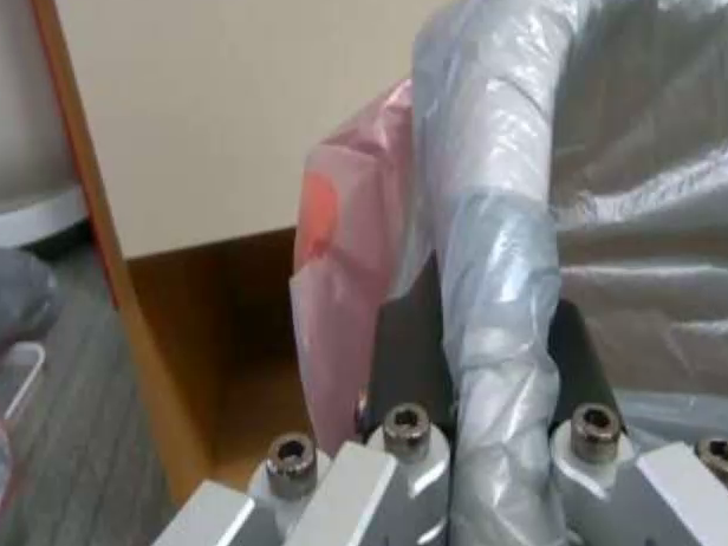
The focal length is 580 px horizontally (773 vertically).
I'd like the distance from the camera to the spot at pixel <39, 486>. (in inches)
26.3 inches
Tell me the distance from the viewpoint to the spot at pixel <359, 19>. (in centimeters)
33.3 centimeters
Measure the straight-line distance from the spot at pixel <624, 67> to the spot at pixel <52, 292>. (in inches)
36.0 inches
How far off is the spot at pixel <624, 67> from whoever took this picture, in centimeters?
12.8 centimeters
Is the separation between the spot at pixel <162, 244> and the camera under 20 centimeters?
No
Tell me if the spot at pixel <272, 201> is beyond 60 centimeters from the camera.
No
